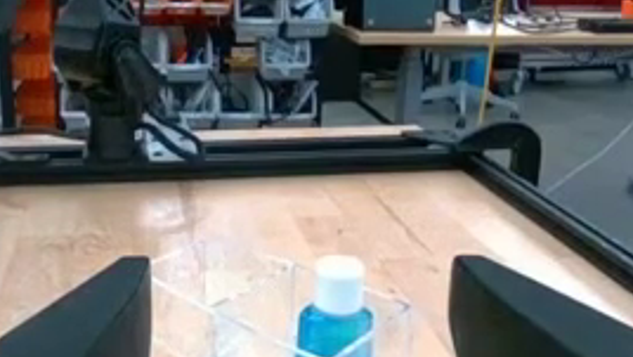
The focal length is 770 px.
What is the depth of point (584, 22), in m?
2.676
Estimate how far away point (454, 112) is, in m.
4.296
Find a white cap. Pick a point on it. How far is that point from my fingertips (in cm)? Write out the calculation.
Where the fingertips would meet: at (303, 286), depth ~ 10.9 cm
White cap: at (336, 270), depth ~ 35.0 cm
Ahead = object depth - fingertip depth = 35.0 - 10.9 = 24.1 cm
Right of the fingertips ~ 3.9 cm
Down from the fingertips ~ 3.4 cm
Total distance = sqrt(ahead**2 + right**2 + down**2) = sqrt(24.1**2 + 3.9**2 + 3.4**2) = 24.6 cm
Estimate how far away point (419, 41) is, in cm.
234.4
